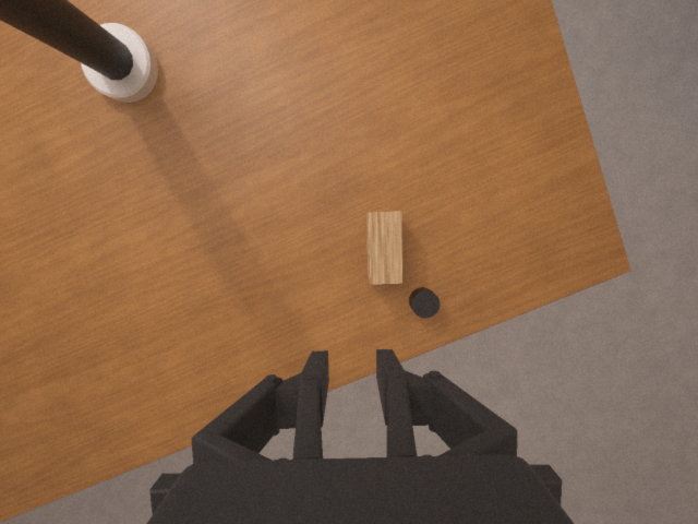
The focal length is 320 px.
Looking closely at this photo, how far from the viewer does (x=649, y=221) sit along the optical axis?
3.809 feet

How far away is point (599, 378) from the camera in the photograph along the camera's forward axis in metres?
1.25

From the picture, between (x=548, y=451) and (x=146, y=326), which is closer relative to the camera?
(x=146, y=326)

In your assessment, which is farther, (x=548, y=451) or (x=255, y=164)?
(x=548, y=451)

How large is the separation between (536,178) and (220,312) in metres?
0.50

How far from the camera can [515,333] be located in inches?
47.99

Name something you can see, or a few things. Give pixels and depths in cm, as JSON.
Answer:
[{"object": "cap", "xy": [424, 302], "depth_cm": 45.3}, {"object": "block", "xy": [384, 247], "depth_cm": 41.8}]

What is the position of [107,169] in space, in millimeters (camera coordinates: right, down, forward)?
(-341, -130, 445)

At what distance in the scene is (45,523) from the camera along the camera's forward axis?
1.32 meters

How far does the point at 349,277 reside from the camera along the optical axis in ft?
1.54

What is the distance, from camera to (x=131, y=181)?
0.45m

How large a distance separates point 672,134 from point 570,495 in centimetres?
145.7

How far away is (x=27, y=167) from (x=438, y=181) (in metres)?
0.58

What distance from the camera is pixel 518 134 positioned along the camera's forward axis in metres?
0.44

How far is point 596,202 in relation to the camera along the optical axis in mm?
458

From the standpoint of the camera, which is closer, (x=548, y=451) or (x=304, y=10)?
(x=304, y=10)

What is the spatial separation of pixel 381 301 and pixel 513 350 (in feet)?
3.28

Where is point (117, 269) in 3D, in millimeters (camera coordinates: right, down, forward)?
(-342, 10, 466)
